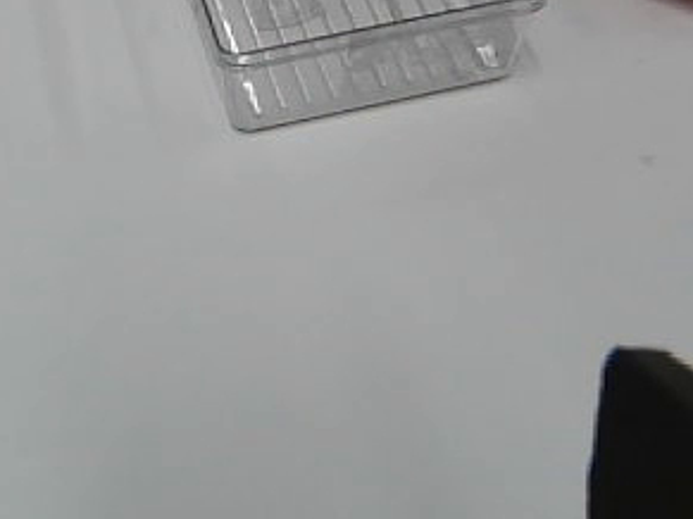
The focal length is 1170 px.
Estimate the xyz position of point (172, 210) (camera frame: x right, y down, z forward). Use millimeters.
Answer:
(-67, -18, 448)

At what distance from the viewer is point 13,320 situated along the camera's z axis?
0.42m

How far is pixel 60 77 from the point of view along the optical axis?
0.49 metres

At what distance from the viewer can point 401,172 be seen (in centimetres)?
46.5

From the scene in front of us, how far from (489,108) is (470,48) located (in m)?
0.03

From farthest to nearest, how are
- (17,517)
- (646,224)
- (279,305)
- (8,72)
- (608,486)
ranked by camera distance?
(8,72) → (646,224) → (279,305) → (17,517) → (608,486)

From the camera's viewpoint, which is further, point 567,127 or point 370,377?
point 567,127

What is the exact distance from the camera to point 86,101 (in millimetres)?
479

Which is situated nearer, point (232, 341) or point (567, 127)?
point (232, 341)

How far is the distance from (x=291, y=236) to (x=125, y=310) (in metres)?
0.07

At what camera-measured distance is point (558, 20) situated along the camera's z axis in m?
0.52

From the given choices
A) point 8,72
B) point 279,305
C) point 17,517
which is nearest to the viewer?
point 17,517

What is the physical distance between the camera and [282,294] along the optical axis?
1.406ft

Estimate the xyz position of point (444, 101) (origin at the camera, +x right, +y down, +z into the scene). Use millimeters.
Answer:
(41, -66, 489)

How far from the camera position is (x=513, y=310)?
43.0 centimetres

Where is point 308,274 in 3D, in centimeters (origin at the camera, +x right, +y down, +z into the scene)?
(-1.4, 0.6, 43.4)

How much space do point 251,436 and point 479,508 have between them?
7.6 cm

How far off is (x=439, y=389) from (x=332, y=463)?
0.05m

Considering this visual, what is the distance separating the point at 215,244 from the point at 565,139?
14.8cm

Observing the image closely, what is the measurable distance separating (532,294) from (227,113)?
0.465ft

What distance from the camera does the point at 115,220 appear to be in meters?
0.44

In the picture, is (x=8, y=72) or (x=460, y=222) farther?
(x=8, y=72)

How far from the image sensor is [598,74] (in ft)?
1.64
